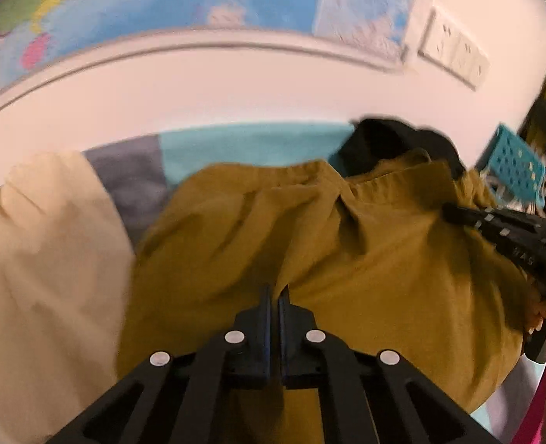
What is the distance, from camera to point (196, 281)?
0.128 meters

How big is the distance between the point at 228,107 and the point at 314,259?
7.57 inches

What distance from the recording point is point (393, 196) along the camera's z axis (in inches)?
8.18

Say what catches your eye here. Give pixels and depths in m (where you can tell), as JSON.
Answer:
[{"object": "mustard garment", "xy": [368, 266], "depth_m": 0.153}, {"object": "cream cloth", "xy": [30, 274]}]

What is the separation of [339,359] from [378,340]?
0.073m

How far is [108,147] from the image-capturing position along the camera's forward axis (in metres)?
0.195

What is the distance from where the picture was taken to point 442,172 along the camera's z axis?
217 mm

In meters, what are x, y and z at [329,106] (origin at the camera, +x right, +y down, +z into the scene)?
(0.075, -0.152, 0.283)

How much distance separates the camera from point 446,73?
275 millimetres

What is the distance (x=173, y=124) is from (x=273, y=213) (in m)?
0.162

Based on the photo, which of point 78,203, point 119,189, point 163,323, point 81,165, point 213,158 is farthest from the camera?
point 213,158

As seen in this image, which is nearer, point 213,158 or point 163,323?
point 163,323

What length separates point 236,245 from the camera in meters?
0.144

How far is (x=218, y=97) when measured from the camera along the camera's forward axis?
8.94 inches

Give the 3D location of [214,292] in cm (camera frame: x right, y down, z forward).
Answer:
(-3.2, 3.8, 12.4)

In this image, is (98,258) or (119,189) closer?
(98,258)

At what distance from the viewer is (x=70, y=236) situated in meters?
0.112

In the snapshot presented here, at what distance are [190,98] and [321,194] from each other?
0.168m
